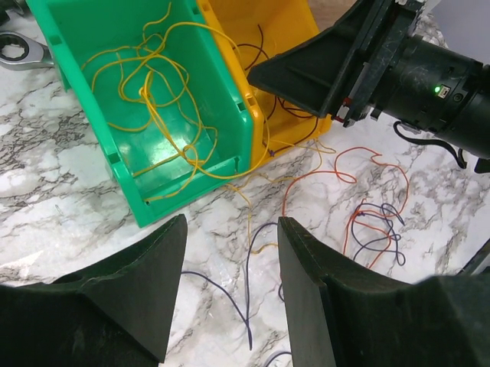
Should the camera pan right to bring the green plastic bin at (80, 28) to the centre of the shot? no
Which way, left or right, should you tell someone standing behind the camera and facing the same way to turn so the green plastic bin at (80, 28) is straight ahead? left
